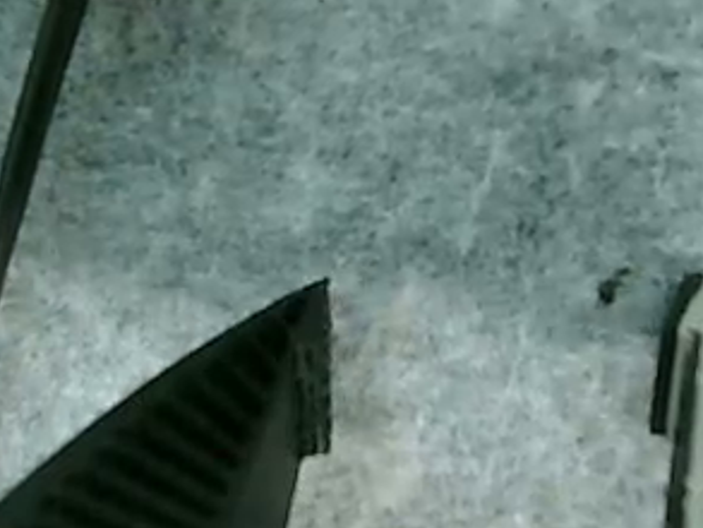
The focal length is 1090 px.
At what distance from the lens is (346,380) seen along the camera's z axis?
127 mm

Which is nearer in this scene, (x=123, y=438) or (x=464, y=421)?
(x=123, y=438)

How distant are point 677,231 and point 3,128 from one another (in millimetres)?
74

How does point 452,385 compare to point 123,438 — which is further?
point 452,385

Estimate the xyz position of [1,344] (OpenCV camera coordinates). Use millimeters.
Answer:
(-41, 9, 130)

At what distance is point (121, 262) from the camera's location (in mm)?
125

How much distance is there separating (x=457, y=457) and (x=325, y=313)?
25mm

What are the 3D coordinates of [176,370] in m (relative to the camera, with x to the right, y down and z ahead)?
(-0.017, 0.010, 0.108)

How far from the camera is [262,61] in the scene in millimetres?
114

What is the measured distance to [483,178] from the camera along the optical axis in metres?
0.117

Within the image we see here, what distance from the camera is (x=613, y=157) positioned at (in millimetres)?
115

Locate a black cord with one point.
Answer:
[1,231]

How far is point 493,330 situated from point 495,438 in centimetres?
1.3

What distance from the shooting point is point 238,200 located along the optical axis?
120 millimetres

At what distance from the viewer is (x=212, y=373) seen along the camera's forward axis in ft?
0.359

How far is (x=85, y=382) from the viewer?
0.429 feet

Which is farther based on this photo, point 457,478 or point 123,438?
point 457,478
